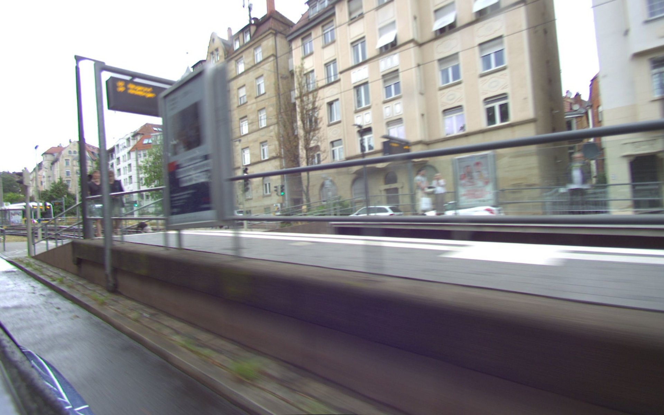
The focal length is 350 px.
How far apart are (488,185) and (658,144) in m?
10.3

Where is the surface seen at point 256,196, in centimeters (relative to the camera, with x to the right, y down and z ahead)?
(-958, -123, 4669)

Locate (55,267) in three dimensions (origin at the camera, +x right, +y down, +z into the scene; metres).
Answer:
(-6.83, 1.49, 8.69)

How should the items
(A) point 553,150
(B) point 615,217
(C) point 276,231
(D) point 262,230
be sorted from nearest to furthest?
1. (D) point 262,230
2. (C) point 276,231
3. (B) point 615,217
4. (A) point 553,150

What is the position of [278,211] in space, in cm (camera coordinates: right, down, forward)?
(-45, 4, 323)

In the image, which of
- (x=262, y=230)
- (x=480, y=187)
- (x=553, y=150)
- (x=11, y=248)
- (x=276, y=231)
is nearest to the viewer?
(x=262, y=230)

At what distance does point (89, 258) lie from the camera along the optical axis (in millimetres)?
6981

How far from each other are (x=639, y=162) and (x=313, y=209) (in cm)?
2519

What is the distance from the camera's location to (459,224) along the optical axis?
1064 cm

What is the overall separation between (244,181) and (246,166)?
19cm

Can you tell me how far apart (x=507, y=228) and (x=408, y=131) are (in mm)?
14013

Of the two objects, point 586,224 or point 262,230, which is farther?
point 586,224

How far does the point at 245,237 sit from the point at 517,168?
62.2ft

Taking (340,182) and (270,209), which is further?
(270,209)

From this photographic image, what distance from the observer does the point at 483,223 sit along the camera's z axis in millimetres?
10226

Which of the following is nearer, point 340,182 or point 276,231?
point 340,182

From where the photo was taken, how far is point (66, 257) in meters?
8.25

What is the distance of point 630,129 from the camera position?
16.5 meters

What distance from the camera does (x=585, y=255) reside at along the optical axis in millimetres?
2649

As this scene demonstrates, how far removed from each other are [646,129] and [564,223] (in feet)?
39.6

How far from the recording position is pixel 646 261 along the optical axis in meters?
2.34

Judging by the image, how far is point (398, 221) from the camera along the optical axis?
12168mm

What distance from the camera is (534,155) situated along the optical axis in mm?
19189
